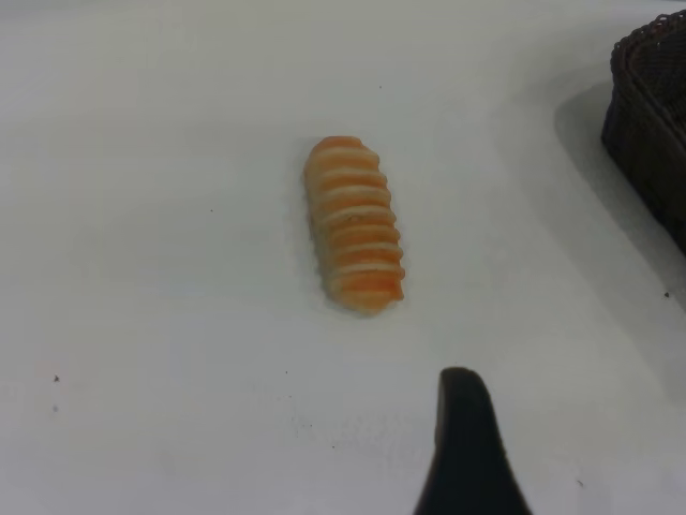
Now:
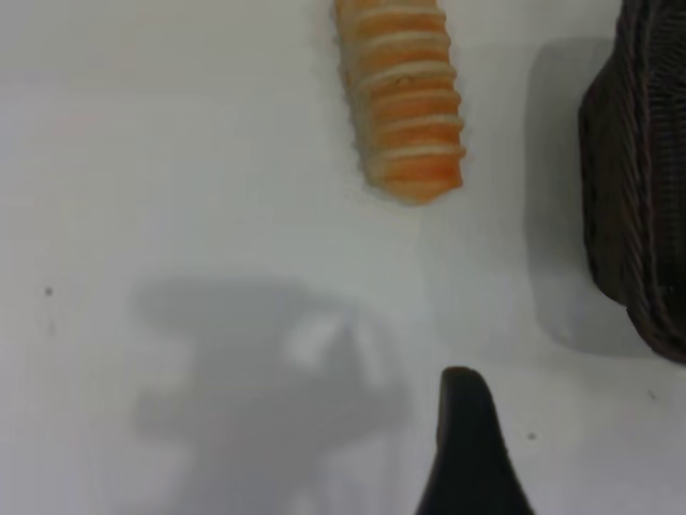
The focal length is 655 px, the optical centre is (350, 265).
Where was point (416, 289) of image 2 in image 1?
[369, 386]
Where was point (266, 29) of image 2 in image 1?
[251, 188]
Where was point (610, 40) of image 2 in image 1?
[514, 202]
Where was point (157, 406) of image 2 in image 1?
[138, 484]
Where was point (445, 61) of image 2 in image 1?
[386, 208]
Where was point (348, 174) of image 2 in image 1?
[313, 292]
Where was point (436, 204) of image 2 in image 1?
[384, 317]
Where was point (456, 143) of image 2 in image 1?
[396, 264]
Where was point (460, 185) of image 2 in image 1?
[402, 298]
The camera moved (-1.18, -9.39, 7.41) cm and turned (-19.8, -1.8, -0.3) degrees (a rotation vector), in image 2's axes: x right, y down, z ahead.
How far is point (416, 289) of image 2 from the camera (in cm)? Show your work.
Match in image 1: (369, 386)
Lens distortion: small
Without the rotation = (369, 386) rotated by (19.8, 1.8, 0.3) degrees = (390, 157)
Shift in y = 157 - 289 = -132 px
Pixels from centre = 157 - 265 = -108 px
Depth = (focal length · move down - pixels from centre · move ahead) / shift = (655 · (-9.39) - (-108) · 7.41) / (-132) = (-6150.45 - (-800.28)) / (-132) = -5350.17 / (-132) = 40.5 cm
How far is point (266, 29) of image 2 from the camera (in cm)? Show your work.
Match in image 1: (251, 188)
Lens distortion: small
Without the rotation = (251, 188) rotated by (19.8, 1.8, 0.3) degrees = (264, -61)
Shift in y = -61 - 29 = -90 px
Pixels from centre = -61 - 265 = -326 px
Depth = (focal length · move down - pixels from centre · move ahead) / shift = (655 · (-9.39) - (-326) · 7.41) / (-90) = (-6150.45 - (-2415.66)) / (-90) = -3734.79 / (-90) = 41.5 cm
